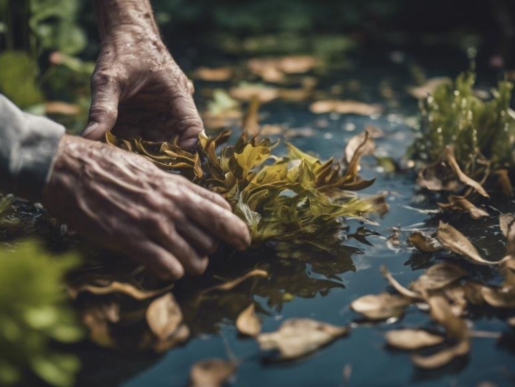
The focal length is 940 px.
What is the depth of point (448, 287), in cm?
74.2
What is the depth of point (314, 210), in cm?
79.9
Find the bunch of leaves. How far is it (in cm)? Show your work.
Pixel: (272, 184)
Edge pixels: (106, 140), (384, 211)
Span in pixels = sqrt((384 - 106)**2 + (211 - 140)**2) = 287 px
Real span ~ 24.7 cm
Distance = focal length * real span / span in pixels = 940 * 24.7 / 287 = 80.9 cm
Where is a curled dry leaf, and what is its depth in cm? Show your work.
Pixel: (115, 289)
Edge pixels: (67, 287), (169, 290)
Span in pixels = sqrt((169 - 67)**2 + (290 - 287)**2) = 102 px
Real span ~ 7.7 cm
Distance = focal length * real span / span in pixels = 940 * 7.7 / 102 = 71.0 cm
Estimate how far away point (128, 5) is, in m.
0.961
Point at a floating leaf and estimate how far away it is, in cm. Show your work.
Pixel: (300, 337)
Edge pixels: (259, 344), (347, 330)
Span in pixels = sqrt((347 - 259)**2 + (344 - 330)**2) = 89 px
Real span ~ 6.6 cm
Distance = focal length * real span / span in pixels = 940 * 6.6 / 89 = 69.7 cm
